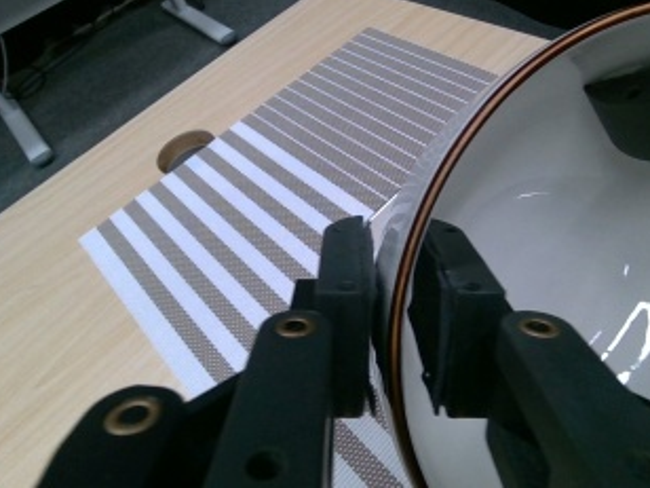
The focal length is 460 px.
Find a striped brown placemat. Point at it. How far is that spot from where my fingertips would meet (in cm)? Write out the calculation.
Where the fingertips would meet: at (389, 265), depth ≈ 11.4 cm
Striped brown placemat: at (203, 252), depth ≈ 30.1 cm
Ahead = object depth - fingertip depth = 30.1 - 11.4 = 18.7 cm
Right of the fingertips ≈ -10.6 cm
Down from the fingertips ≈ 0.4 cm
Distance = √(ahead² + right² + down²) = √(18.7² + (-10.6)² + 0.4²) = 21.5 cm
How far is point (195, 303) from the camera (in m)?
0.278
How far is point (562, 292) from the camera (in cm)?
14.9
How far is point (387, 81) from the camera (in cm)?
36.8
